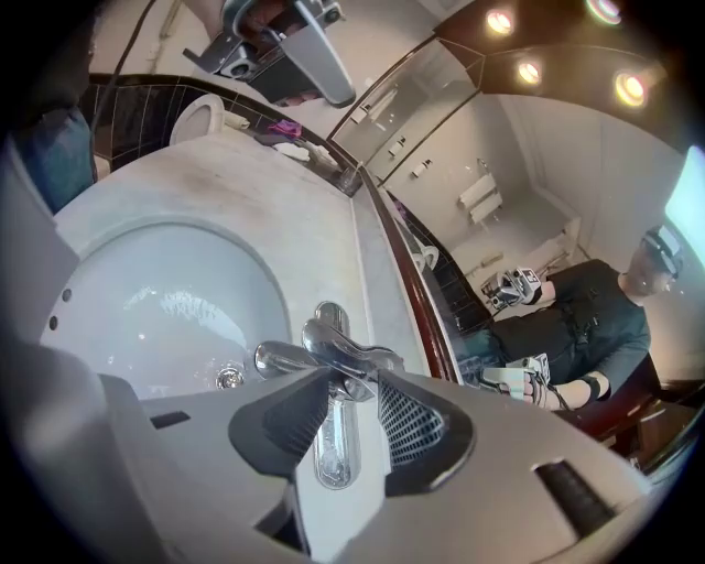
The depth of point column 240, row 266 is 9.3 inches.
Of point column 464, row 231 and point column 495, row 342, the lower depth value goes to point column 495, row 342.
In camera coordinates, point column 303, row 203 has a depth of 17.4 inches.
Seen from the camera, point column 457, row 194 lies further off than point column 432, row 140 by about 11.3 inches.
